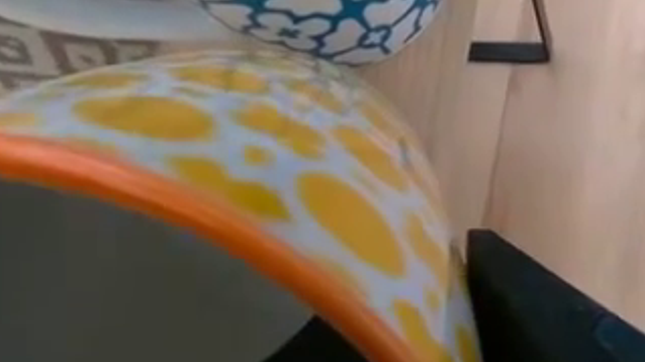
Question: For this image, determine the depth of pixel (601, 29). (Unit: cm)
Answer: roughly 32 cm

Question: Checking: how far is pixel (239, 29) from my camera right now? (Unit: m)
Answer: roughly 0.16 m

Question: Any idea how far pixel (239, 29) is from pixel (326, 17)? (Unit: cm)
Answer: roughly 2 cm

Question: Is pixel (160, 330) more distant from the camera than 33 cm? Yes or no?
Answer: no

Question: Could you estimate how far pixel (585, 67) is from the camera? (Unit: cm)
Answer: roughly 31 cm

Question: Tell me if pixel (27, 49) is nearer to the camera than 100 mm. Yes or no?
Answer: no

